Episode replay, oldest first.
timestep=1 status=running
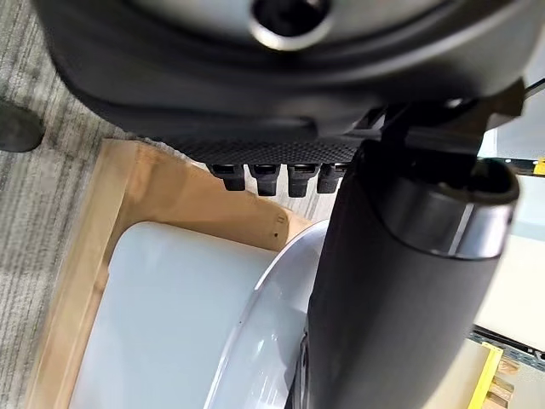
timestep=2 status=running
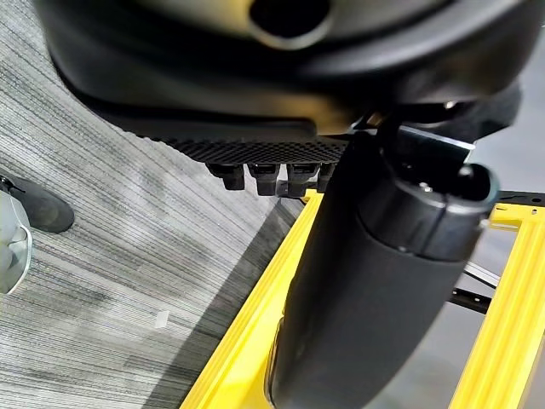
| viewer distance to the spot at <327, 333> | 0.084 m. |
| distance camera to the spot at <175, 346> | 0.643 m. |
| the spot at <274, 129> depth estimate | 0.066 m. |
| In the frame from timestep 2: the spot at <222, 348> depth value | 0.546 m. |
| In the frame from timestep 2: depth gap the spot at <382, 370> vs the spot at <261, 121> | 0.023 m. |
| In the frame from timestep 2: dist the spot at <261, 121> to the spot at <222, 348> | 0.583 m. |
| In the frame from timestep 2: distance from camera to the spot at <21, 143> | 0.414 m. |
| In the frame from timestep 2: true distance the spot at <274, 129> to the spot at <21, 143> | 0.561 m. |
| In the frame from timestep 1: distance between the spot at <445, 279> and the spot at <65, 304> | 0.522 m. |
